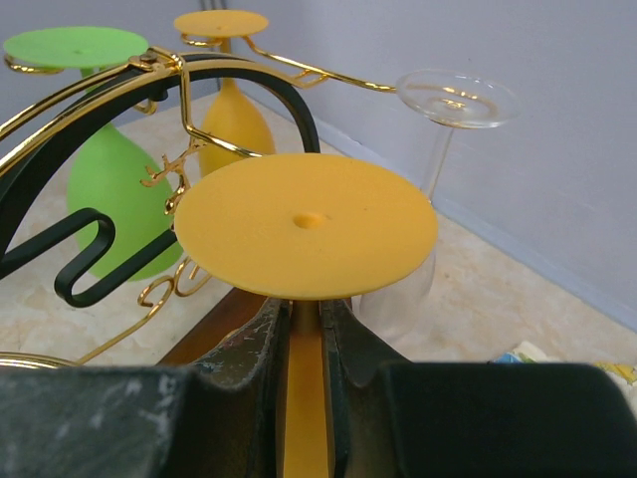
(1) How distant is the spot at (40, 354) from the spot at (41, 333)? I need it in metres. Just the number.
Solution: 0.027
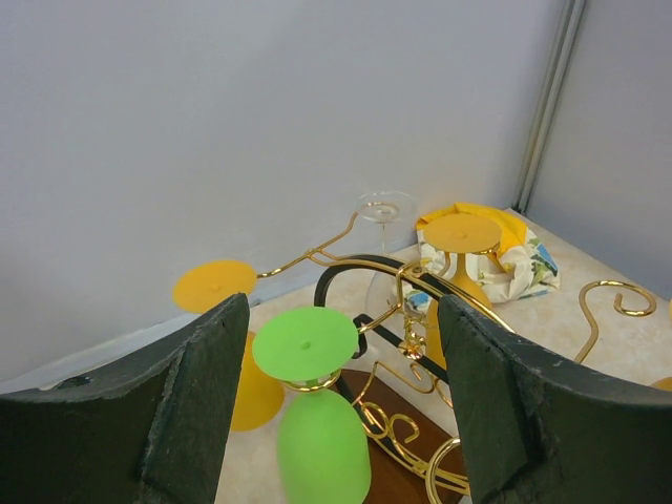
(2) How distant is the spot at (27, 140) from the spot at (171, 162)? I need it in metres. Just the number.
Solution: 0.154
